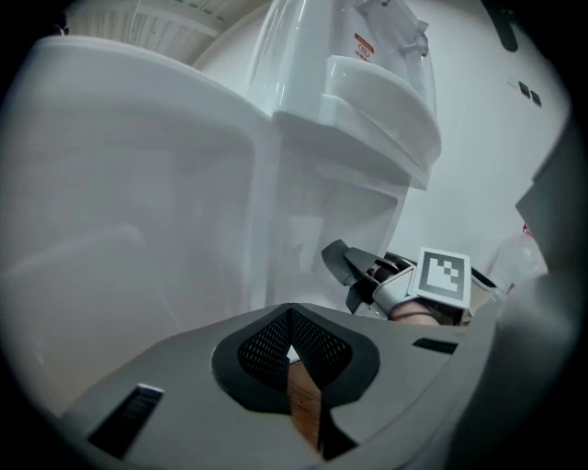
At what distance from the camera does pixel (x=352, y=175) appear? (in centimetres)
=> Looks like 14.6 centimetres.
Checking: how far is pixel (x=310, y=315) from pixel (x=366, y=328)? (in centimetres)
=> About 3.6 centimetres, straight-line.
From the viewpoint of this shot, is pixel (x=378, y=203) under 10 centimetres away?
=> No.
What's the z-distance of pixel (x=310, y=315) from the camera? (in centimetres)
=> I'd estimate 8.3 centimetres.
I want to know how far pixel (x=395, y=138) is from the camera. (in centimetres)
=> Around 9.4 centimetres.
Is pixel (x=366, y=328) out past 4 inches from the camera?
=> No.
